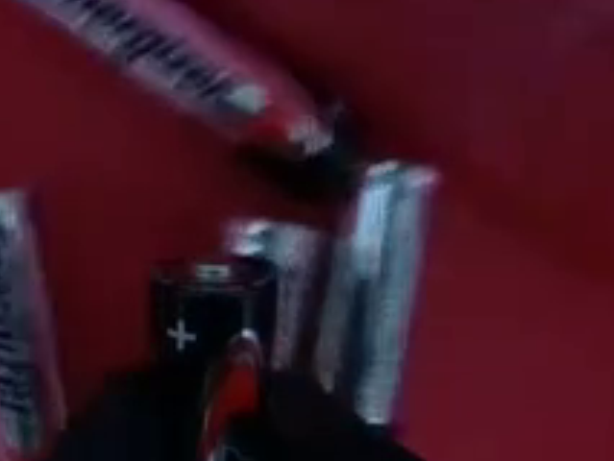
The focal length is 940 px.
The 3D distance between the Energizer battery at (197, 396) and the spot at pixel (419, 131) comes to 0.056 m.
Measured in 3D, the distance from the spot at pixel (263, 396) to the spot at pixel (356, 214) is 0.039 m.
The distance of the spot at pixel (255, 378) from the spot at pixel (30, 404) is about 0.040 m.
